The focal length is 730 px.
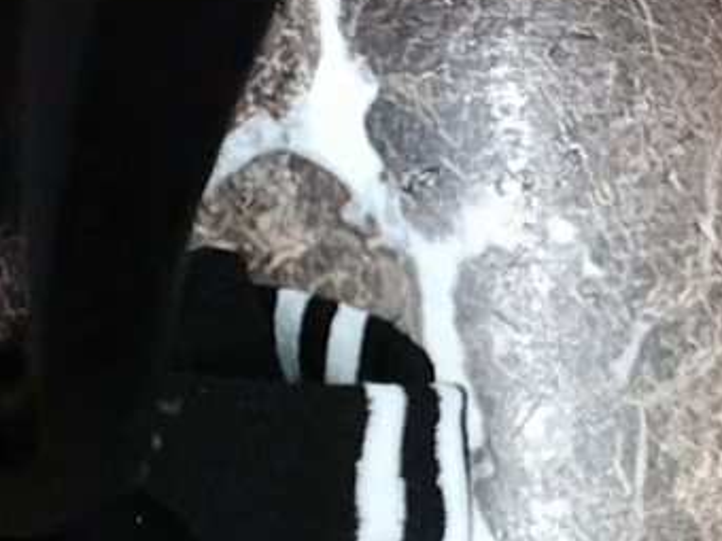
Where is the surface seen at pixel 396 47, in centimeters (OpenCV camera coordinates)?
(0.5, -3.4, 10.8)

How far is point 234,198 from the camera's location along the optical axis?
0.10m

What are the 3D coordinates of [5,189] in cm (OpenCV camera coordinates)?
(-4.8, -1.1, 9.0)

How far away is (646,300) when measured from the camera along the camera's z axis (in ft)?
0.36

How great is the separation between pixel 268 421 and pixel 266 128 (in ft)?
0.14

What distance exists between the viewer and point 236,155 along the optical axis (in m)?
0.10

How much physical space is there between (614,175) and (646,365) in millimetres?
31

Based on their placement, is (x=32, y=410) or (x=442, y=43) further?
(x=442, y=43)

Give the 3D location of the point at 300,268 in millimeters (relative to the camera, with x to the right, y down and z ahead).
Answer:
(-9, 0, 103)

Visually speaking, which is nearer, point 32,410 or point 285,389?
point 32,410

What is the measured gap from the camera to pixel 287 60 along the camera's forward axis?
106 mm

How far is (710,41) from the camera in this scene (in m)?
0.12

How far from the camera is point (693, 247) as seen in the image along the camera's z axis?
11.1 cm

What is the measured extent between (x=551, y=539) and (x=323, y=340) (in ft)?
0.15

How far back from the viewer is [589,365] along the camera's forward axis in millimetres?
107

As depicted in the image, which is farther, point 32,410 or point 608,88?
point 608,88

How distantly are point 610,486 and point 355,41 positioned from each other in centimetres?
7.9

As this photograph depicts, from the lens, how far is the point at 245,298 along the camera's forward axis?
0.328 ft

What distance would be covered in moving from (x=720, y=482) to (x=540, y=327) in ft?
0.14

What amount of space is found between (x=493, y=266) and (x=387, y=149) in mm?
23

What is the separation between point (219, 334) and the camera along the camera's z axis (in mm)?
98
